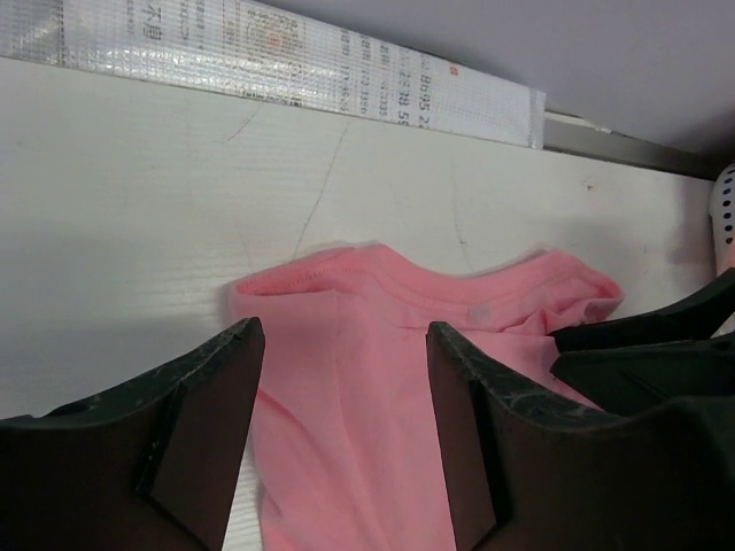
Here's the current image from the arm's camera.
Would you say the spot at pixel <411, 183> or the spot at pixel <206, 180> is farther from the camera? spot at pixel <411, 183>
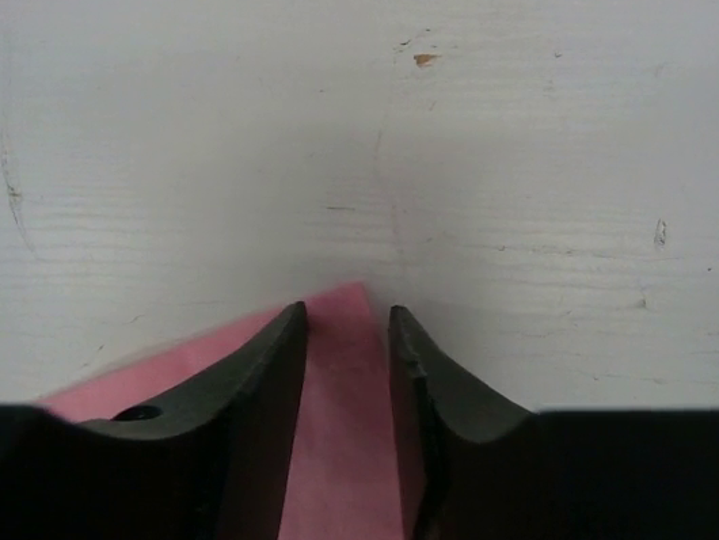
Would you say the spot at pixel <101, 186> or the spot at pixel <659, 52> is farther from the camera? spot at pixel <101, 186>
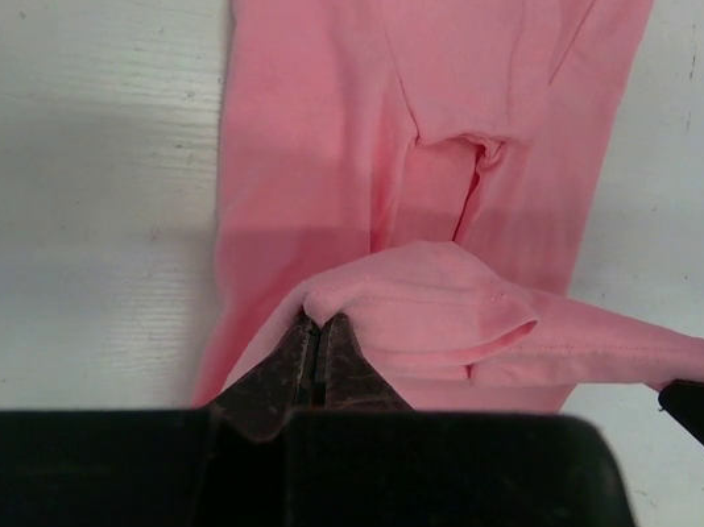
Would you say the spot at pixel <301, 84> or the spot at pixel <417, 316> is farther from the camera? spot at pixel <301, 84>
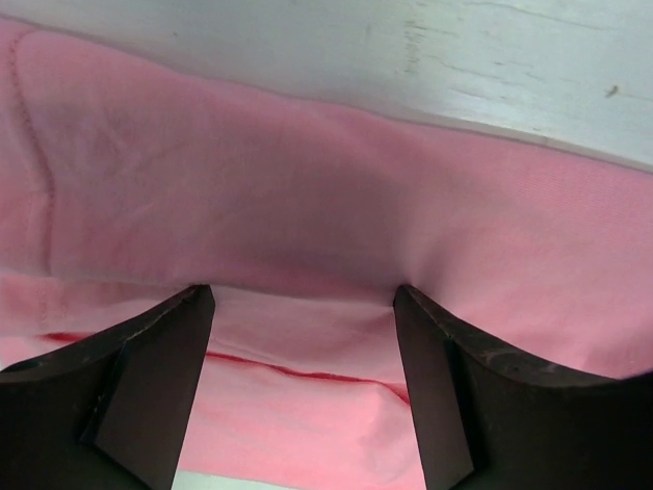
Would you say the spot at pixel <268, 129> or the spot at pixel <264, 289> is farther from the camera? spot at pixel <264, 289>
